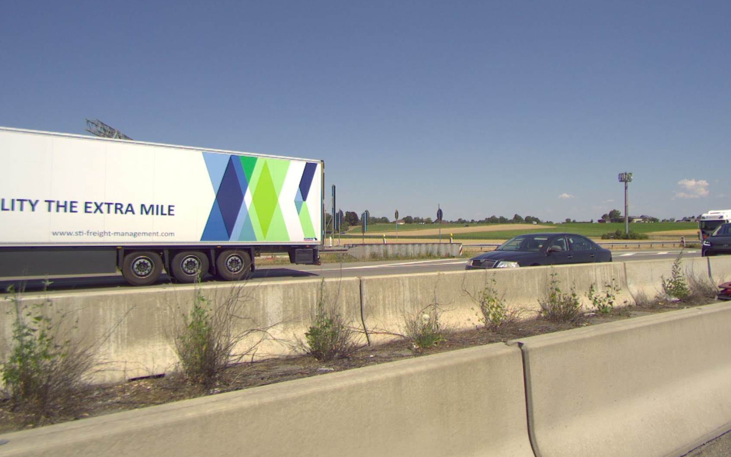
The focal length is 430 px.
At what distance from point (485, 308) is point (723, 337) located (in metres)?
2.84

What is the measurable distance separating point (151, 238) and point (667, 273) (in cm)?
1303

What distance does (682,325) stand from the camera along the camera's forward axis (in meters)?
3.32

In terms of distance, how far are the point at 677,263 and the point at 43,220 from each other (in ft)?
51.0

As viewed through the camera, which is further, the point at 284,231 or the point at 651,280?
the point at 284,231

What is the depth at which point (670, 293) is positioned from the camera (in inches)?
347

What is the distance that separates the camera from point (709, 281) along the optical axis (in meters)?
9.88

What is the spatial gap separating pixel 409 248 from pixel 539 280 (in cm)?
1913

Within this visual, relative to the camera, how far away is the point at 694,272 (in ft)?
31.7

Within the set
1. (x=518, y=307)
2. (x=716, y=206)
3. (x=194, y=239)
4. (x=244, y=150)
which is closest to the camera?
(x=518, y=307)

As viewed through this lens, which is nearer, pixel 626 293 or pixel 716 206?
pixel 626 293

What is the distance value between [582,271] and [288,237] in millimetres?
9504

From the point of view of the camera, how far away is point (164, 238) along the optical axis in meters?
12.4

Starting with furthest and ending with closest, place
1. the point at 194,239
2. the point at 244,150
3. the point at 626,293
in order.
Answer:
the point at 244,150
the point at 194,239
the point at 626,293

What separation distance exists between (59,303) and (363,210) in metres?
28.2

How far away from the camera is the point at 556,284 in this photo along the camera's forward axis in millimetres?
6819

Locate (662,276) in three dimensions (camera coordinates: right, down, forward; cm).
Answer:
(630, 97, 917)

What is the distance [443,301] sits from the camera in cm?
605

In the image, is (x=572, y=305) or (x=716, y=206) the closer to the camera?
(x=572, y=305)

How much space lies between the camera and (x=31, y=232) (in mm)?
11118

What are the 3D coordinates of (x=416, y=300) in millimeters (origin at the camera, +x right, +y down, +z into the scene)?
(678, 929, 5791)

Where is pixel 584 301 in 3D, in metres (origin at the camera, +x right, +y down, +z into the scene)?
(3.84, 1.24, 7.57)

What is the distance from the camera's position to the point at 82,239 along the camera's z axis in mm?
11335
